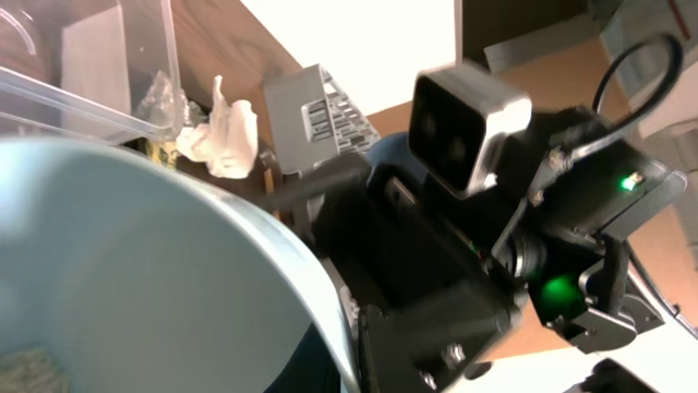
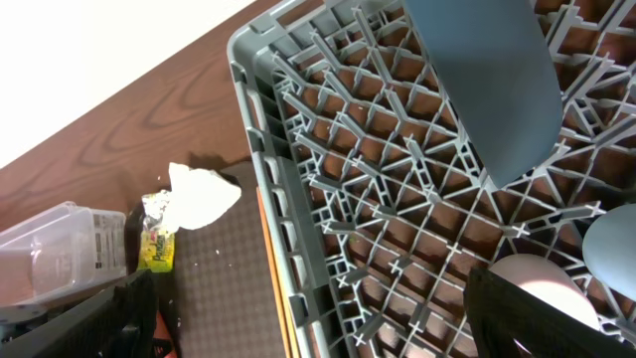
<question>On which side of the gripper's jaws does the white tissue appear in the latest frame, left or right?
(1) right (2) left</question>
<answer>2</answer>
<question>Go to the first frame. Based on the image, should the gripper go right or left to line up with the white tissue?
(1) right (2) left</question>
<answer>2</answer>
